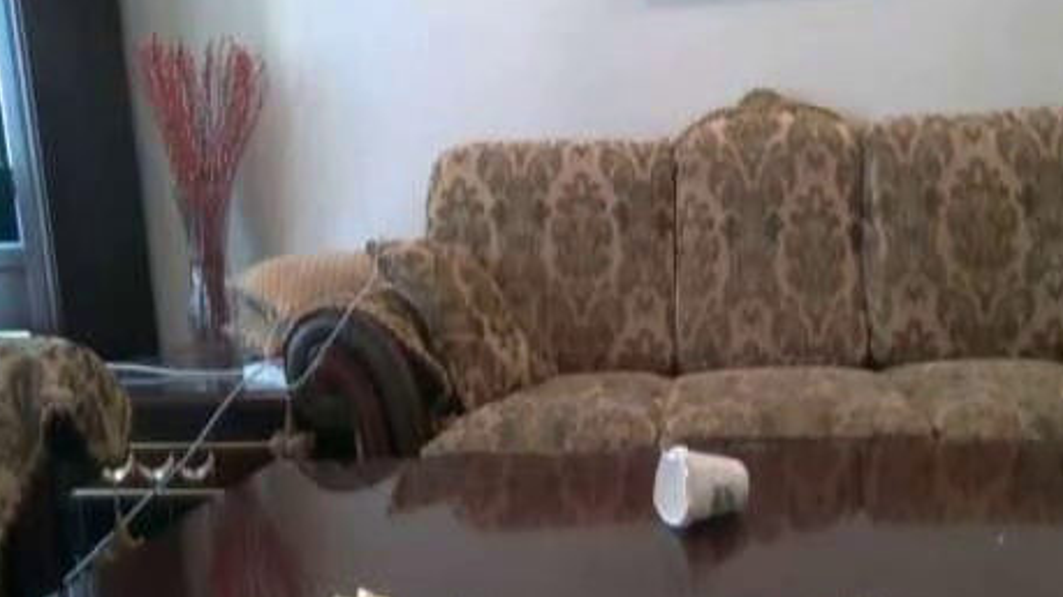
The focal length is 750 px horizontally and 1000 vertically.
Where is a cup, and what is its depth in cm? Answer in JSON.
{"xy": [698, 487], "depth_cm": 85.1}
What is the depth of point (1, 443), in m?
1.157
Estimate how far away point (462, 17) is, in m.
2.395
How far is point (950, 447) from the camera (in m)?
1.089
